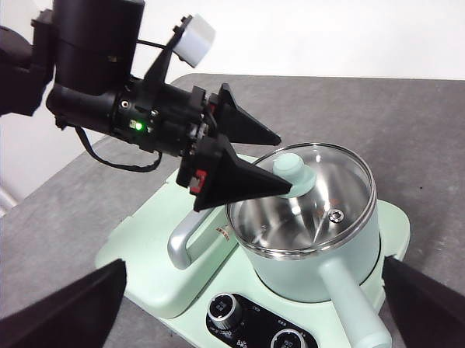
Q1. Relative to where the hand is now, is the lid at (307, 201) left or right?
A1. Confirmed: right.

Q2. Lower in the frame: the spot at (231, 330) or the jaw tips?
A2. In the frame, the spot at (231, 330) appears lower than the jaw tips.

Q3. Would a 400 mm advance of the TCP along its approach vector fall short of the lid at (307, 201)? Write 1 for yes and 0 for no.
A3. 0

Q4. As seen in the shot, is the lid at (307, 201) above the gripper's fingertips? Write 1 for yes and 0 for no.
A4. 1.

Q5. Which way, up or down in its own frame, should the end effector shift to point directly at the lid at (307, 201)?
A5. Move down.

